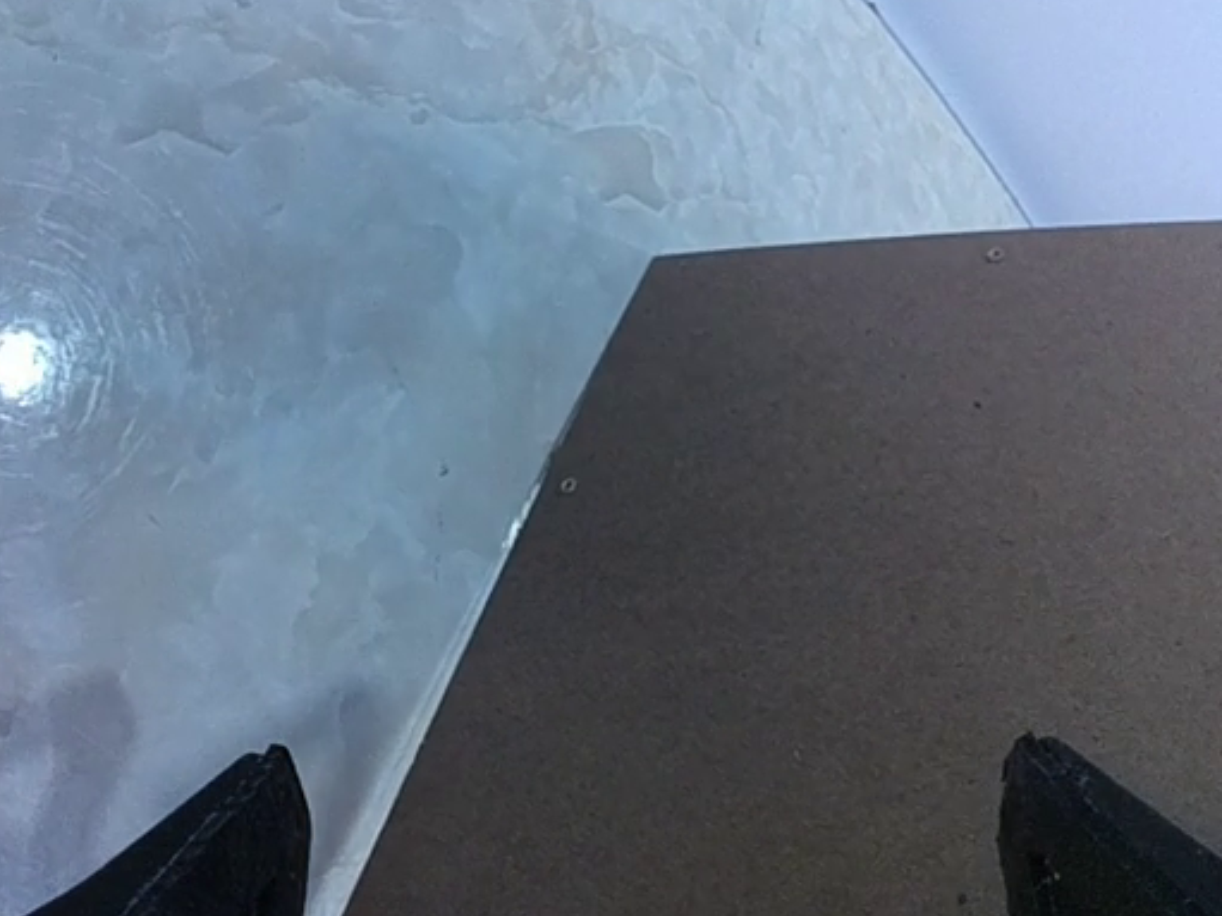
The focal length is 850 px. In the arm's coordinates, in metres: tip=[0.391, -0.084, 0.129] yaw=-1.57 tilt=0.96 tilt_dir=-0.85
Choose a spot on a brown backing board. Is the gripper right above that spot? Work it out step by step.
Brown backing board: at (919, 503)
Going straight down, the gripper lands at: (267, 657)
Gap right in the image ≈ 0.097 m
Gap up in the image ≈ 0.033 m
Image right, in the arm's axes = (cos(yaw), sin(yaw)) = (cos(-1.57), sin(-1.57)) = (0.001, -1.000)
Image up, in the arm's axes = (-sin(yaw), cos(yaw)) = (1.000, 0.001)
Move = gap right · image right + gap up · image up = 0.097 · (0.001, -1.000) + 0.033 · (1.000, 0.001) = (0.033, -0.097) m
New position = tip + move = (0.391, -0.084) + (0.033, -0.097) = (0.424, -0.181) m
Distance to move = √(0.033² + (-0.097)²) = 0.102 m
Lined up (within 0.02 m)? 0.102 ≥ 0.02, so no
